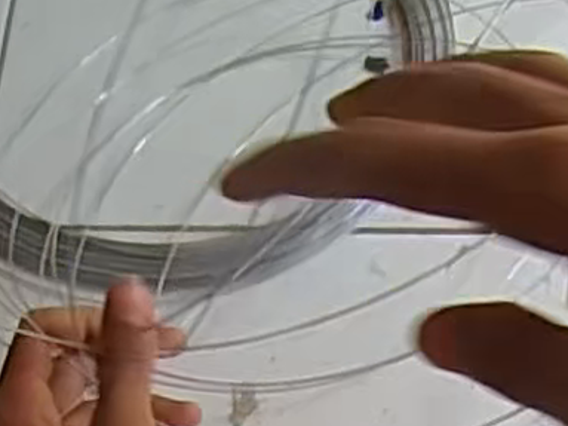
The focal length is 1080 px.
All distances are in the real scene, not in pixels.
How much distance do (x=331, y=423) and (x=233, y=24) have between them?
0.24 metres

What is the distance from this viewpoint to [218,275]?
57.8cm

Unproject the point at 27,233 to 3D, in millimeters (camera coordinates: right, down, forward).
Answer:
(-142, 12, 591)

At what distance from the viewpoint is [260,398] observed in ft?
1.84

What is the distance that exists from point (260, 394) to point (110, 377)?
173mm

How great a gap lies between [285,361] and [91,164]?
157 millimetres

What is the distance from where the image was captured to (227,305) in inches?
22.53

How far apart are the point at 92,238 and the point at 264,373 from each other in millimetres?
120

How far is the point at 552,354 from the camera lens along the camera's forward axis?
0.819 feet

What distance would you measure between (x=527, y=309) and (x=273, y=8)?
16.94 inches

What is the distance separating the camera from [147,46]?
615 mm

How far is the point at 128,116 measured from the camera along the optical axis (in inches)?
23.92

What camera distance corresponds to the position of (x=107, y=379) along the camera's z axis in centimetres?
40.0

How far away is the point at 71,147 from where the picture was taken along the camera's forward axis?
2.003 ft

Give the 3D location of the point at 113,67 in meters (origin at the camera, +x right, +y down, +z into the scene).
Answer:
(-0.098, -0.083, 0.611)

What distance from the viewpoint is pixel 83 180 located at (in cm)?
60.6

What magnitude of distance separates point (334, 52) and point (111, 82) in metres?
0.14

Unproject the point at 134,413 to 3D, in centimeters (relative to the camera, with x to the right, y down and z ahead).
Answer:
(-5.5, 7.3, 39.7)
